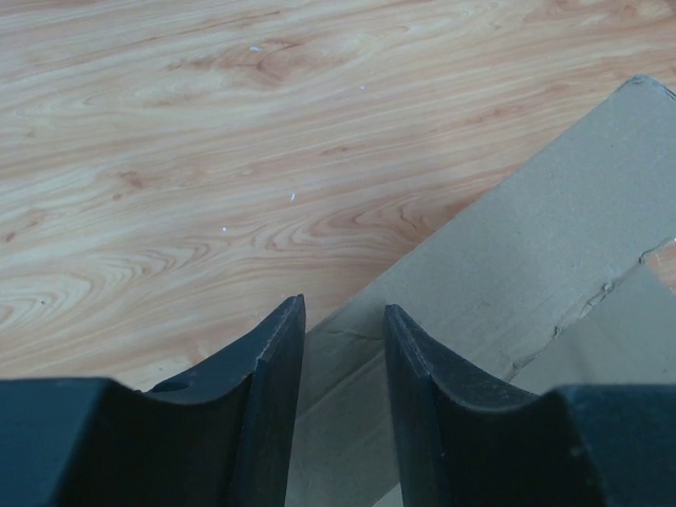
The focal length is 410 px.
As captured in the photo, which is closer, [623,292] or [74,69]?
[623,292]

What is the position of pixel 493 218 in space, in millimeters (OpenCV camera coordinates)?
(59, -15, 162)

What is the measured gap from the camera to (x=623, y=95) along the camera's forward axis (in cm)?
17.2

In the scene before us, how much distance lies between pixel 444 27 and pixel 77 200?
0.379 m

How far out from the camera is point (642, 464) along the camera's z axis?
0.099 feet

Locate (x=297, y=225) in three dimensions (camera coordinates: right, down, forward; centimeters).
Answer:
(-4.0, -2.7, 35.1)

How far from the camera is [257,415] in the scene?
0.075 m

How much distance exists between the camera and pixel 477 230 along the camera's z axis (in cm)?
16.1

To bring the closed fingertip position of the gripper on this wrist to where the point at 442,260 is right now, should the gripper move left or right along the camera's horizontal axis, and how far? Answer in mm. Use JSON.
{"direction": "right", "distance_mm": 38}

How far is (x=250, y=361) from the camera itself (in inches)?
3.47

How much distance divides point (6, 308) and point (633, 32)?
0.620 metres

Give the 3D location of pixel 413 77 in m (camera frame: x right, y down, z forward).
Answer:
(0.065, -0.169, 0.387)

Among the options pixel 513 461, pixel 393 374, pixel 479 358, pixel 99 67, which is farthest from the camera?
pixel 99 67

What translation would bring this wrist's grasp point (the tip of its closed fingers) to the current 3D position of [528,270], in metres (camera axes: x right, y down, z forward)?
(0.071, -0.013, 0.007)

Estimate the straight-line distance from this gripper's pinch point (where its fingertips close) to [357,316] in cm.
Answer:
0.7

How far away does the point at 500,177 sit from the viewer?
35.8 centimetres

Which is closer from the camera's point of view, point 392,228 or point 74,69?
point 392,228

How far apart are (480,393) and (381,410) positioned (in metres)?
0.078

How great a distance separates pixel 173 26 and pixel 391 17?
217 mm

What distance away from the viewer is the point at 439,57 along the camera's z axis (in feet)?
1.285

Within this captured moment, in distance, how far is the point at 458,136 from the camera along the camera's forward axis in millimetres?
370

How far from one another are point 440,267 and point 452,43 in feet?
1.067

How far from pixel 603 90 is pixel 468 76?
12.5 centimetres

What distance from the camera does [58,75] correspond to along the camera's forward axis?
1.298 ft

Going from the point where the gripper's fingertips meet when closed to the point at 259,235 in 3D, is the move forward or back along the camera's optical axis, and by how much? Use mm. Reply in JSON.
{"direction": "forward", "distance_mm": 200}

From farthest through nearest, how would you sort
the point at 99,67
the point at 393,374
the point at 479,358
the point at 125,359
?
the point at 99,67 > the point at 125,359 > the point at 479,358 > the point at 393,374
